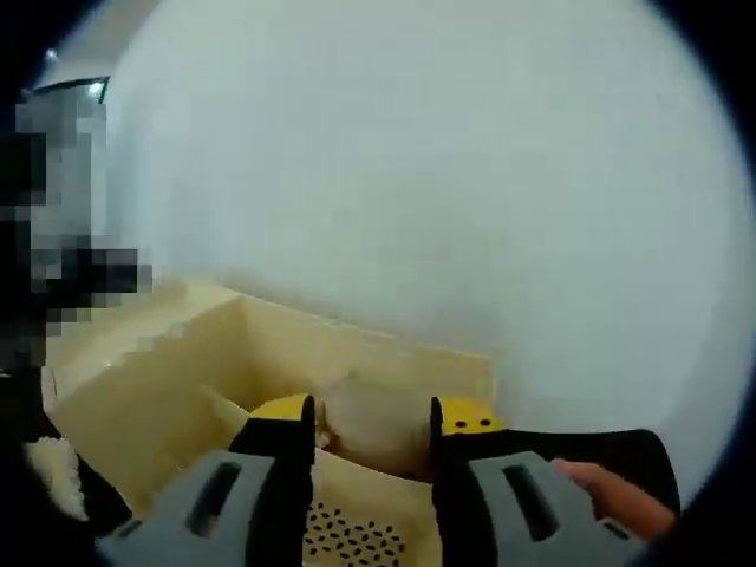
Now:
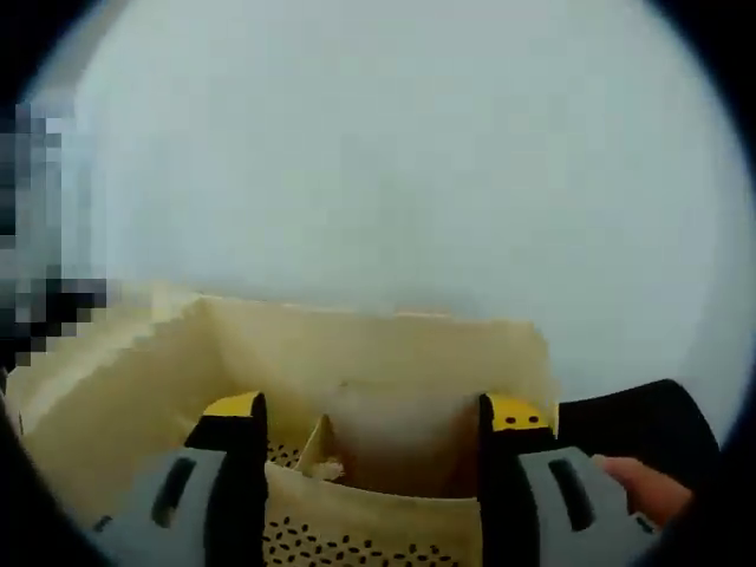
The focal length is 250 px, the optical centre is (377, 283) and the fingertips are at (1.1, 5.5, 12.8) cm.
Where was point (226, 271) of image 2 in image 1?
[250, 266]
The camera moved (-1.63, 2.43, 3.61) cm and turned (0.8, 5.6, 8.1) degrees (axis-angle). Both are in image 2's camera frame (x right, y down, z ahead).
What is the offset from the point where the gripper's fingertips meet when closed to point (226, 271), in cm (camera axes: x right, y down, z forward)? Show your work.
Match in image 1: (250, 266)
Lens distortion: too large to triangulate
Estimated depth ≈ 23.1 cm
Right of the camera ≈ -16.1 cm
Down from the camera ≈ -1.4 cm
From the fingertips = (right, down, depth) − fingertips = (-16.1, -1.4, 23.1) − (1.1, 5.5, 12.8) = (-17.2, -6.9, 10.3) cm
Would the fingertips close on that exact spot? no
